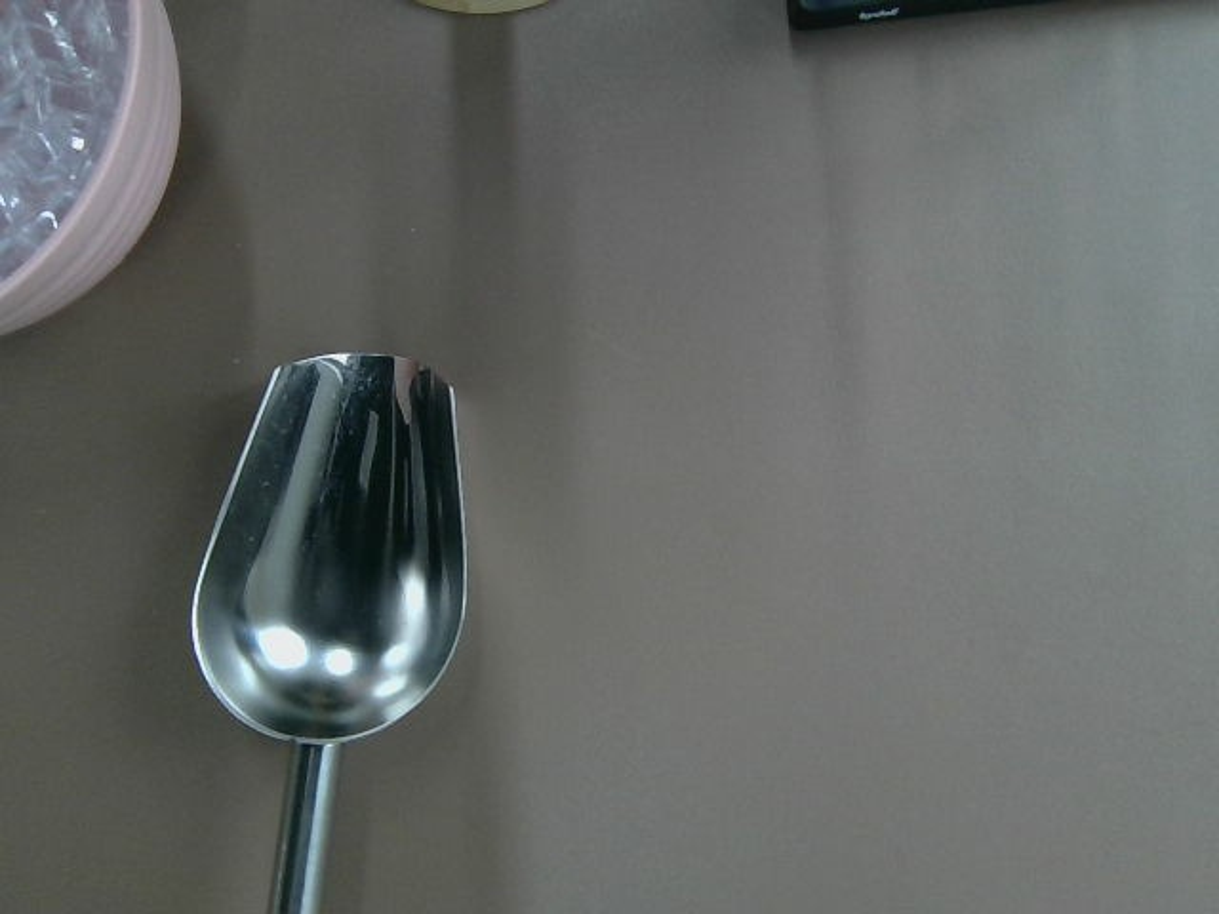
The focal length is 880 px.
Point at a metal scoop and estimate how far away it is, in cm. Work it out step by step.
Pixel: (332, 579)
Opposite edges: (196, 588), (442, 670)
Span in the image = sqrt((442 - 196)**2 + (670 - 588)**2) = 259 px
Real span ~ 9.4 cm
Distance from the camera = focal length * real span / span in the image = 880 * 9.4 / 259 = 31.9 cm
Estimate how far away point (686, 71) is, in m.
0.367
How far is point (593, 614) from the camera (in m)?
0.362
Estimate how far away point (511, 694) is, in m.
0.361
